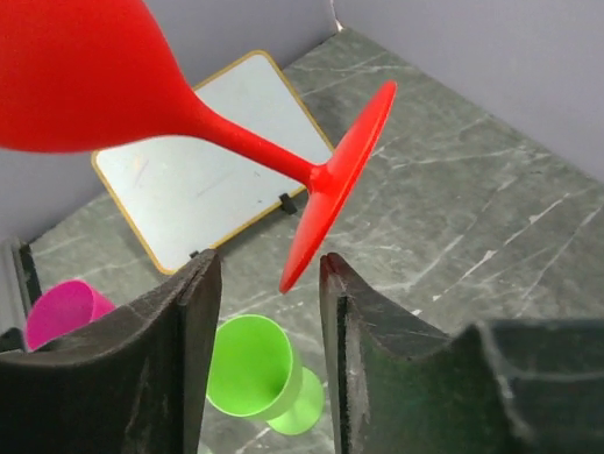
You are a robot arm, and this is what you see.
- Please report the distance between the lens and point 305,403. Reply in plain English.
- The depth is 50.0 cm.
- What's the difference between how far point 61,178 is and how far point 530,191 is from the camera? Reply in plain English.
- About 19.5 cm.
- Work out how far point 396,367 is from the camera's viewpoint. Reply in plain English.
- 4.9 cm.
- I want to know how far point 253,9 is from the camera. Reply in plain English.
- Depth: 76.7 cm.
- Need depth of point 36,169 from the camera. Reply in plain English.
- 74.0 cm, roughly.
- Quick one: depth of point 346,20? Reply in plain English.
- About 84.7 cm.
